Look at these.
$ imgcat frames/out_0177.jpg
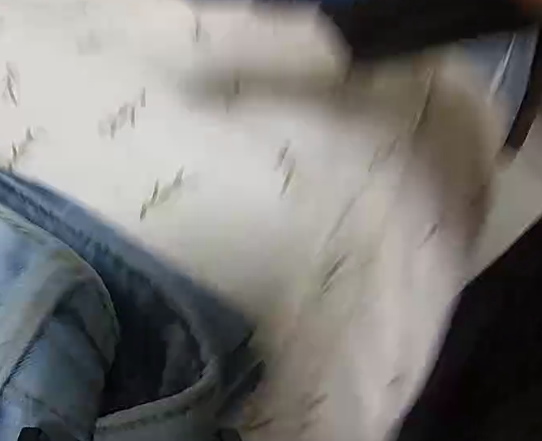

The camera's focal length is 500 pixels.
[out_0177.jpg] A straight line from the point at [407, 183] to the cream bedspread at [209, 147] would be 8.6 cm long.
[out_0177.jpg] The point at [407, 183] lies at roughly 21.2 cm from the camera.
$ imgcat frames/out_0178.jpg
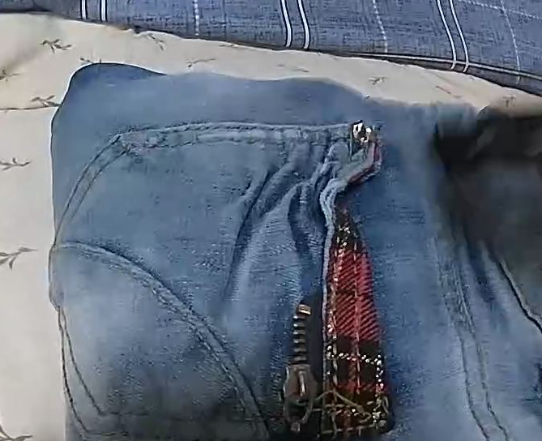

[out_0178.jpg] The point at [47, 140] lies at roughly 25.5 cm from the camera.
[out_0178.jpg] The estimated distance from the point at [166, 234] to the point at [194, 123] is 5.3 cm.
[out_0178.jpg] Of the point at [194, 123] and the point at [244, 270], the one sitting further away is the point at [194, 123].
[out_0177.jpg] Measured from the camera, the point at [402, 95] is 22.8 cm away.
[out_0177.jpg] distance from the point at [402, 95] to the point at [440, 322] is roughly 10.4 cm
